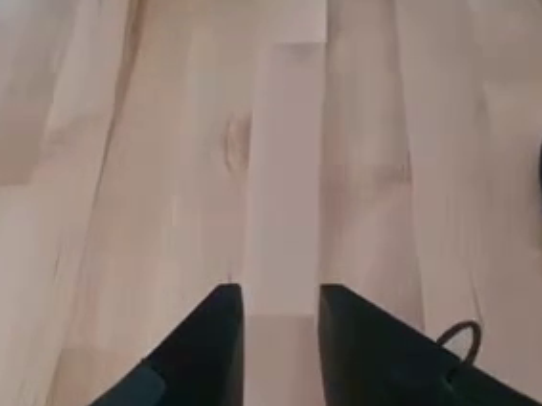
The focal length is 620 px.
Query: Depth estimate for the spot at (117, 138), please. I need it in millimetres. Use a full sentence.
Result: Relative to the camera, the spot at (117, 138) sits at a depth of 390 millimeters.
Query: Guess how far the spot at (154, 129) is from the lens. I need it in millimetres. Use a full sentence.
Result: Along the camera's viewing axis, the spot at (154, 129) is 390 millimeters out.
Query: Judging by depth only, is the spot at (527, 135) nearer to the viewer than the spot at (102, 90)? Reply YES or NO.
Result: YES
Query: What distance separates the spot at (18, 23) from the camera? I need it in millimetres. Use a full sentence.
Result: From the look of it, the spot at (18, 23) is 460 millimeters from the camera.
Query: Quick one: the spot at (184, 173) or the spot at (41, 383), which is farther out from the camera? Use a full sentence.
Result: Comparing the spot at (184, 173) and the spot at (41, 383), the more distant object is the spot at (184, 173).
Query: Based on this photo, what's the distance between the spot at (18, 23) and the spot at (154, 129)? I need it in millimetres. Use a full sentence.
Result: Taking depth into account, the spot at (18, 23) and the spot at (154, 129) are 165 millimeters apart.
